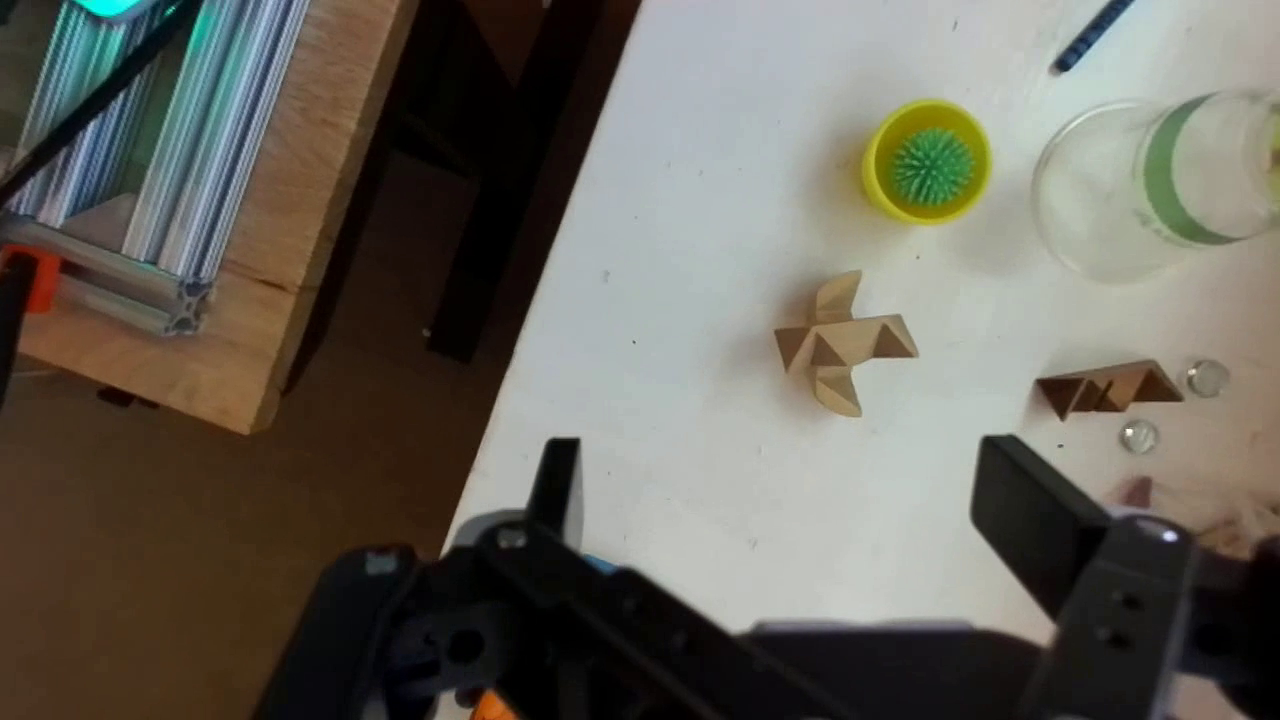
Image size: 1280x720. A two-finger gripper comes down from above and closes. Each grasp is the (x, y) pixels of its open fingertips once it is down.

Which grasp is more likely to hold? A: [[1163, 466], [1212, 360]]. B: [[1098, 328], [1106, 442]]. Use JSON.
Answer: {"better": "B", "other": "misses"}

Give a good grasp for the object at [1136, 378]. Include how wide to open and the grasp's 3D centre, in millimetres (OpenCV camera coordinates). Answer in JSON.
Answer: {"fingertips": [[1098, 345], [1108, 424]], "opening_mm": 41, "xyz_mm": [232, 10, 372]}

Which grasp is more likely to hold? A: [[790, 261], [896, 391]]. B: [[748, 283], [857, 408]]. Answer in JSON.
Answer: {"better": "A", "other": "blocked"}

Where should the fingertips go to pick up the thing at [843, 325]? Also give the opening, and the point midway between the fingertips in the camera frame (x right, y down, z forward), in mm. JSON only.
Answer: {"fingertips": [[821, 253], [841, 382]], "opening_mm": 65, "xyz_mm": [92, -23, 363]}

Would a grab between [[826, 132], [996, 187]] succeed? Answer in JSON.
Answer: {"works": true}

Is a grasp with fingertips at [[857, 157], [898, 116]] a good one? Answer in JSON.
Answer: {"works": false, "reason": "too_narrow"}

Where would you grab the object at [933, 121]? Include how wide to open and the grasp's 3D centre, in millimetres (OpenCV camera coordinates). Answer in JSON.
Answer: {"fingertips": [[878, 97], [938, 246]], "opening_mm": 78, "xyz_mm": [128, -94, 358]}

